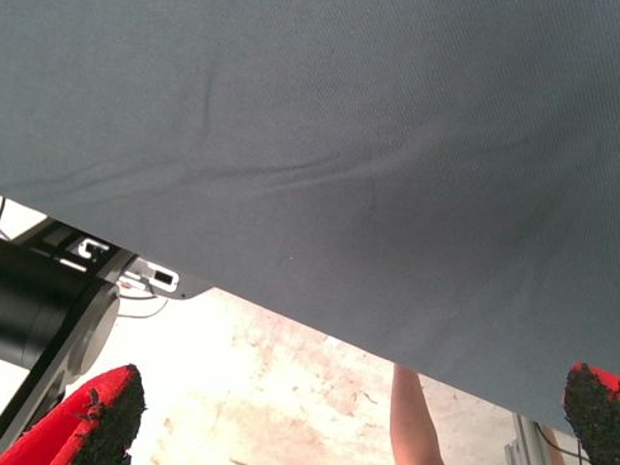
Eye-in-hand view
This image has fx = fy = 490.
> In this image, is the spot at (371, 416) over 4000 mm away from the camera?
No
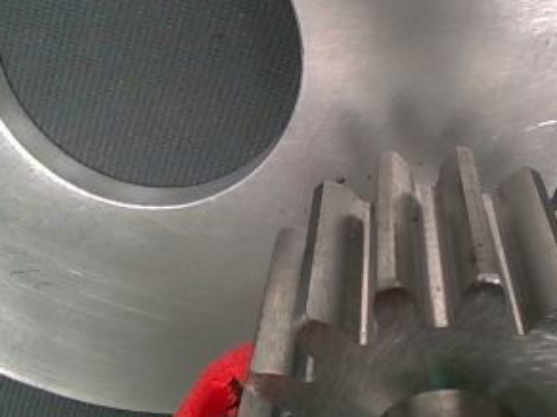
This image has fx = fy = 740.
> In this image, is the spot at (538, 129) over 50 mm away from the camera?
Yes
